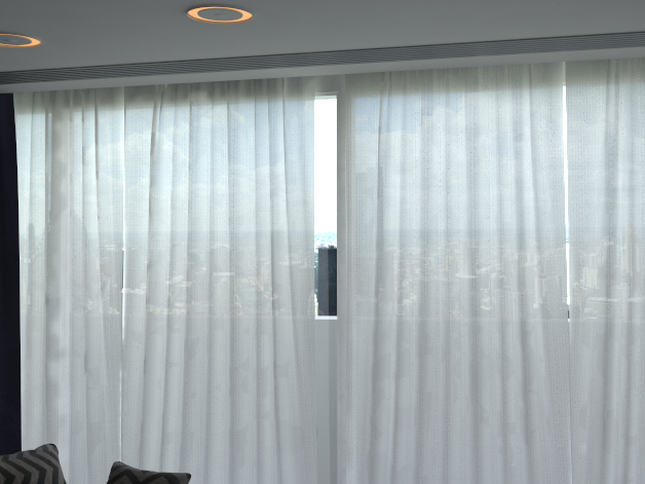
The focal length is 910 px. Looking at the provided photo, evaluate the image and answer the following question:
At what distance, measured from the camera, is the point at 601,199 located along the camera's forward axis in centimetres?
426

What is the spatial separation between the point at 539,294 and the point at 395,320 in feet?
2.41

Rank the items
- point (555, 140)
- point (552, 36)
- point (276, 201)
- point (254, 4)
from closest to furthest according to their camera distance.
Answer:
1. point (254, 4)
2. point (552, 36)
3. point (555, 140)
4. point (276, 201)

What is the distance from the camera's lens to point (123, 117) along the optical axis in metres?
5.12

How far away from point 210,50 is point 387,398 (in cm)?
190

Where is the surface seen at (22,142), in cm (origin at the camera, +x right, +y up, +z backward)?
(-170, 57, -530)

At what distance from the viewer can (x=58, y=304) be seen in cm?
521

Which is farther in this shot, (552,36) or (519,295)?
(519,295)

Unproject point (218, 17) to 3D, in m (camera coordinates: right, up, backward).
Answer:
(-0.40, 0.87, -3.53)

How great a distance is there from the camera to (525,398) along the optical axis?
14.1ft

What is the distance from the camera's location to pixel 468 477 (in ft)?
14.5

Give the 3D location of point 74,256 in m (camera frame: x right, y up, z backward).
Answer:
(-1.37, -0.08, -5.17)

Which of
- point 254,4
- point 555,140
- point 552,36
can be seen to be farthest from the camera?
point 555,140

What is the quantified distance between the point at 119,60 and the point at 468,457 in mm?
2533

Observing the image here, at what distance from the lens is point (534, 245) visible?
4341 mm

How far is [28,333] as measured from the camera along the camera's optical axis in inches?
207

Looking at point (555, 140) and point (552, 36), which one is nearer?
point (552, 36)

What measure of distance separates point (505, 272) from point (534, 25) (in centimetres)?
129

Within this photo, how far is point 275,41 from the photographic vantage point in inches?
154

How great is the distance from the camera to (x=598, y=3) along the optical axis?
3.26 meters

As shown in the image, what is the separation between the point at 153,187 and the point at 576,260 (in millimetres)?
2268

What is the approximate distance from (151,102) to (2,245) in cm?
118

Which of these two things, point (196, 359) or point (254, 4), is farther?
point (196, 359)
